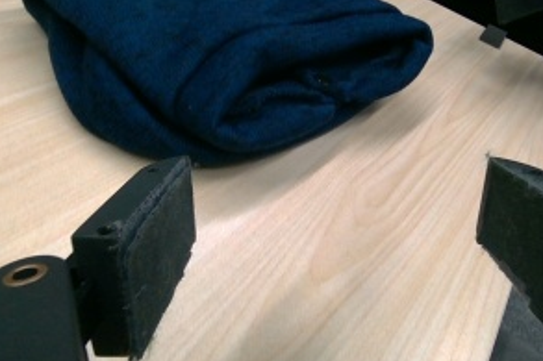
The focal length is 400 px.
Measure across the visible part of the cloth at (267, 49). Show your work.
Actual size: about 20.3 cm
Opposite edges: (49, 49), (430, 49)
Size in the image = 430 - 49 = 381 px
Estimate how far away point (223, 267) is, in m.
0.152
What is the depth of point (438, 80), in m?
0.299
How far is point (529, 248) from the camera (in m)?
0.080
